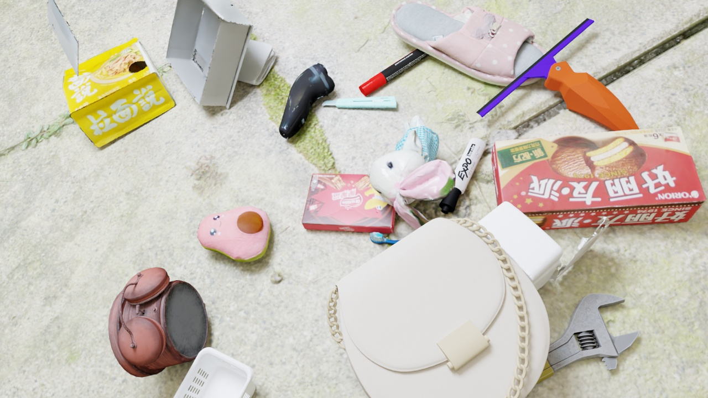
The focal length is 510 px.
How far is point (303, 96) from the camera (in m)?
0.812
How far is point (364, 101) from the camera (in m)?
0.833
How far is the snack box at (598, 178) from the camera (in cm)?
66.8
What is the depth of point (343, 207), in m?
0.735
